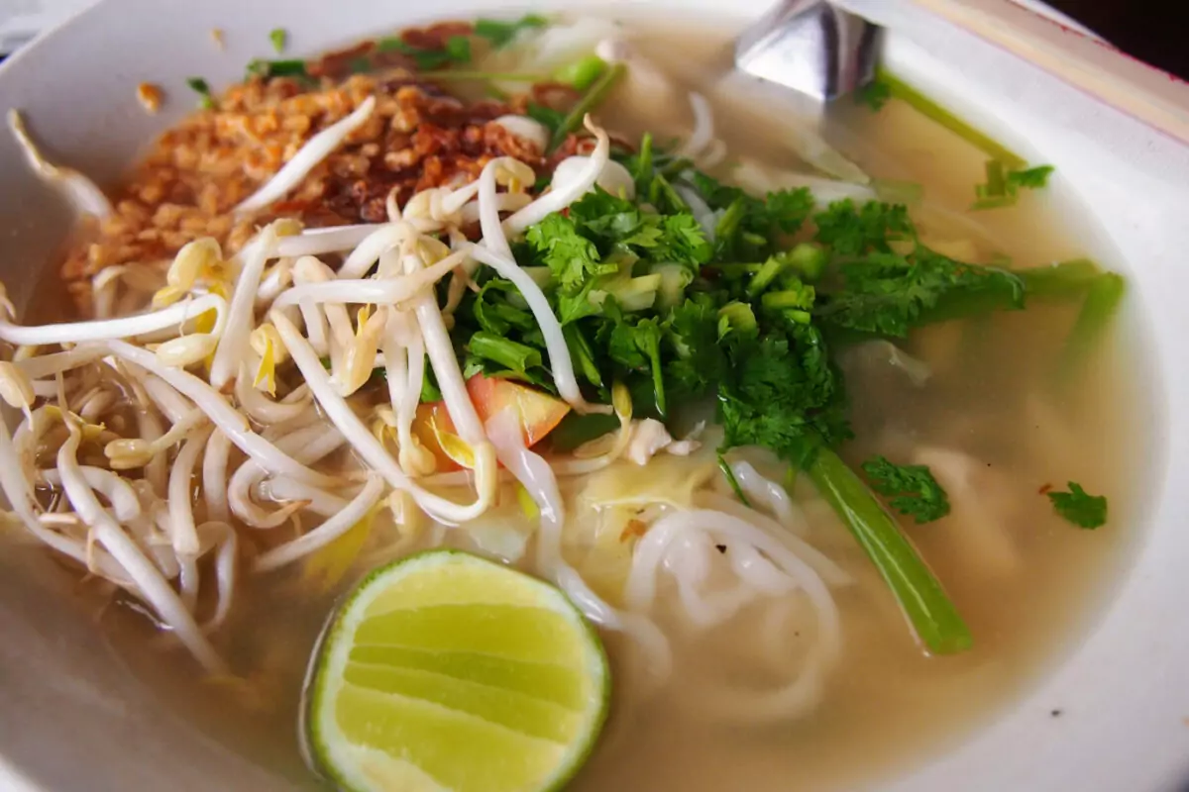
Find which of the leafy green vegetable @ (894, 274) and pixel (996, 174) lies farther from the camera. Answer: pixel (996, 174)
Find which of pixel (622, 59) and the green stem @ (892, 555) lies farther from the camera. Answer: pixel (622, 59)
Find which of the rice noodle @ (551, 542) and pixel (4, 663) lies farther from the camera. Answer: the rice noodle @ (551, 542)
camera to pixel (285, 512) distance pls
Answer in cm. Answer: 19.0 cm
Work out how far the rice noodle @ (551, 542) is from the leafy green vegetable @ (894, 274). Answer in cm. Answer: 8.0 cm
